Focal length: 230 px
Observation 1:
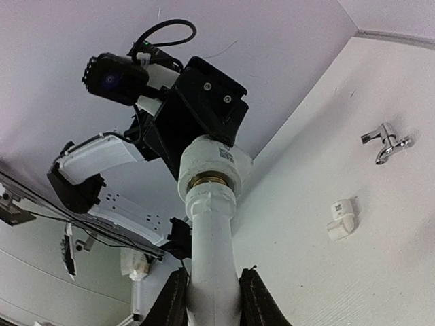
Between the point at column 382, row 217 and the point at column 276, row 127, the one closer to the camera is the point at column 382, row 217.
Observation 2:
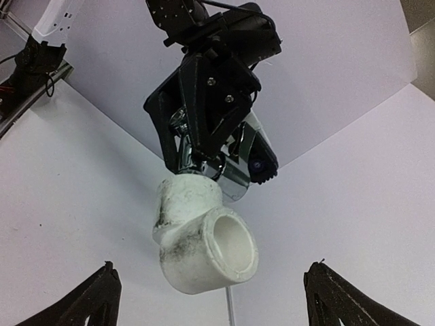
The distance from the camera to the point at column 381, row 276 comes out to 43.1 cm.
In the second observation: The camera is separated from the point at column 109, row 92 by 61.7 cm.
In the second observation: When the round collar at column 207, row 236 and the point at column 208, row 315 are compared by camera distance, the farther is the point at column 208, row 315.
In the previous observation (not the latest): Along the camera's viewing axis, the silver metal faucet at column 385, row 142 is 33.5 cm out.
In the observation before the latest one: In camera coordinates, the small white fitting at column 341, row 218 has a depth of 33.6 cm.
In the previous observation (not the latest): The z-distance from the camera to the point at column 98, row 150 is 35.5 cm.
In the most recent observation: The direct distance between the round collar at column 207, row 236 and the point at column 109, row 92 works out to 65.7 cm.
